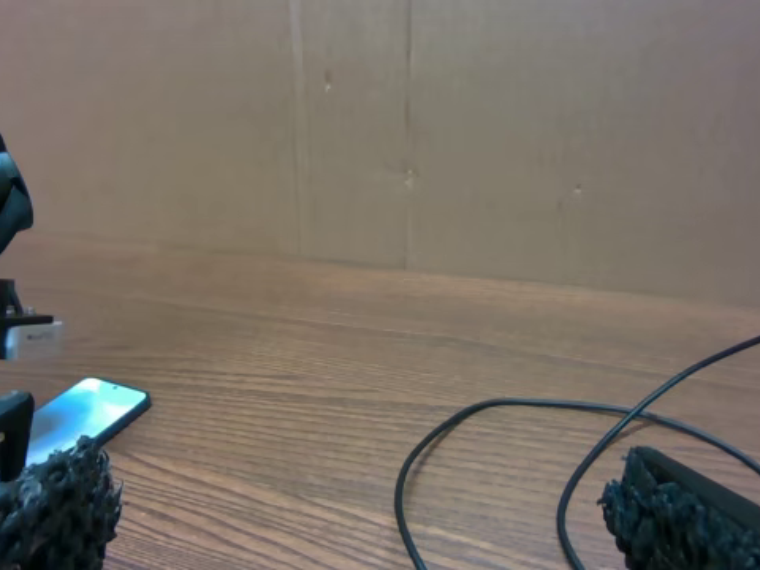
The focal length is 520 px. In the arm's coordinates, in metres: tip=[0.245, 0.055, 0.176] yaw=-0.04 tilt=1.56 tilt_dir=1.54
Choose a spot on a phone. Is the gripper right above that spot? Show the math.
Phone: at (98, 406)
Where the gripper would land: below the image
Gap right in the image ≈ -0.223 m
Gap up in the image ≈ 0.250 m
Image right, in the arm's axes = (cos(yaw), sin(yaw)) = (cos(-0.04), sin(-0.04)) = (0.999, -0.040)
Image up, in the arm's axes = (-sin(yaw), cos(yaw)) = (0.040, 0.999)
Move = gap right × image right + gap up × image up = -0.223 × (0.999, -0.040) + 0.250 × (0.040, 0.999) = (-0.213, 0.259) m
Goal = tip + move = (0.245, 0.055) + (-0.213, 0.259) = (0.032, 0.314) m
Length of the move = √((-0.213)² + 0.259²) = 0.335 m
Lined up (within 0.02 m)? 0.335 ≥ 0.02, so no
